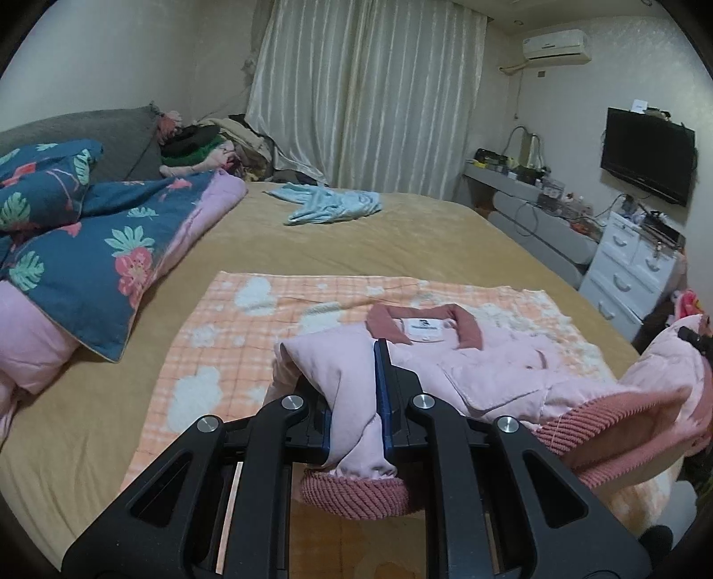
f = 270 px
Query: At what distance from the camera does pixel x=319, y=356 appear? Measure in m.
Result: I'd say 0.099 m.
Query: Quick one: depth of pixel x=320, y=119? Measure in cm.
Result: Close to 225.3 cm.
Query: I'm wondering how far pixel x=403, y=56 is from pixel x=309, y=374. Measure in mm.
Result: My estimate is 2975 mm.
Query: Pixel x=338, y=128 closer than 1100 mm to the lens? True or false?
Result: False.
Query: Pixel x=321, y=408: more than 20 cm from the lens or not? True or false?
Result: False.
